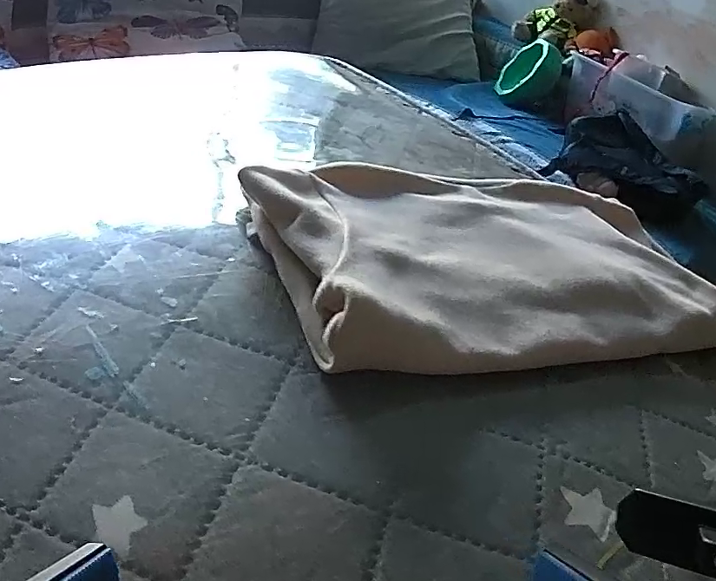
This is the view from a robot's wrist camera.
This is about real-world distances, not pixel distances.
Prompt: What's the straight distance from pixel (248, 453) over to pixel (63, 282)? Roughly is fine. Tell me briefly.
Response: The distance of pixel (248, 453) from pixel (63, 282) is about 13 centimetres.

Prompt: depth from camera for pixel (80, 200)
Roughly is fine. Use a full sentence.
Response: From the viewpoint of this photo, pixel (80, 200) is 34 centimetres away.

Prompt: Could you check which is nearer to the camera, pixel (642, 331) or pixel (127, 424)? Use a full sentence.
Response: Of pixel (642, 331) and pixel (127, 424), the one in front from the camera's view is pixel (127, 424).

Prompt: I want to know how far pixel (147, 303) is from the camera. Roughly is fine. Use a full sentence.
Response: The distance between the camera and pixel (147, 303) comes out to 27 centimetres.

